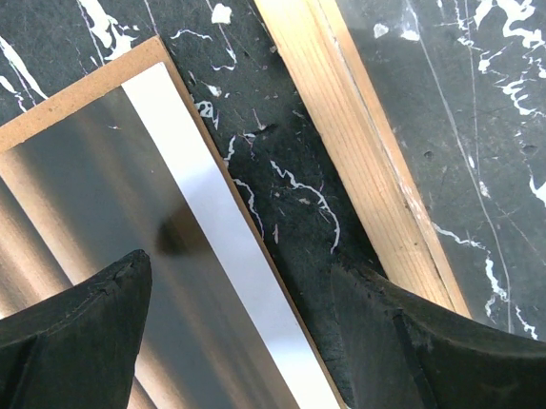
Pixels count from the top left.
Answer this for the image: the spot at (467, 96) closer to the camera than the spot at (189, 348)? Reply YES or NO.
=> YES
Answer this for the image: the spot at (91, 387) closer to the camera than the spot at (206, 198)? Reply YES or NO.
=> YES
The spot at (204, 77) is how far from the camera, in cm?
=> about 14cm
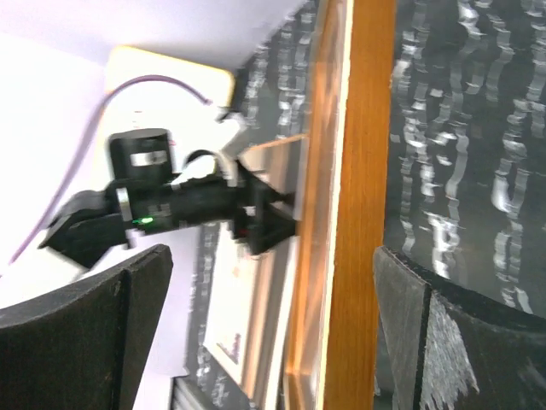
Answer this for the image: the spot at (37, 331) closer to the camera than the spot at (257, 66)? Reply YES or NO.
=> YES
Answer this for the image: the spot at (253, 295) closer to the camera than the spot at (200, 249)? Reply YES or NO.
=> YES
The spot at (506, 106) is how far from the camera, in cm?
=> about 28cm
